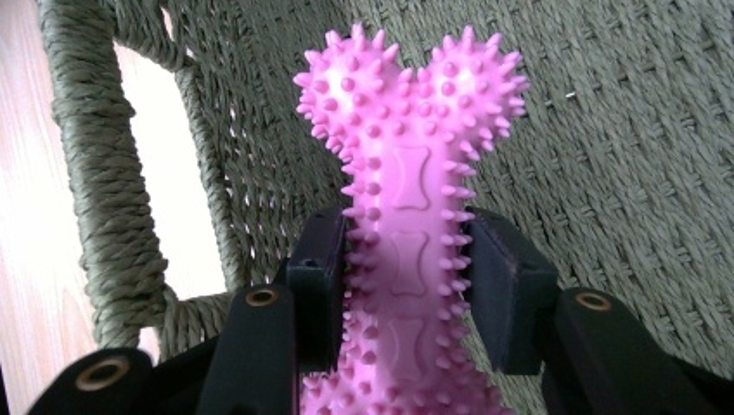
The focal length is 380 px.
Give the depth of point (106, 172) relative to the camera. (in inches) 3.4 in
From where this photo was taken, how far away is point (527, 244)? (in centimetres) 7.6 cm
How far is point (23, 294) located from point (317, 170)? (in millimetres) 227 mm
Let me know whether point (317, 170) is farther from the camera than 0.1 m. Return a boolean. true
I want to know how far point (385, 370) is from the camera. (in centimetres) 7.4 cm
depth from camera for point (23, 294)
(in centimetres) 25.0 cm
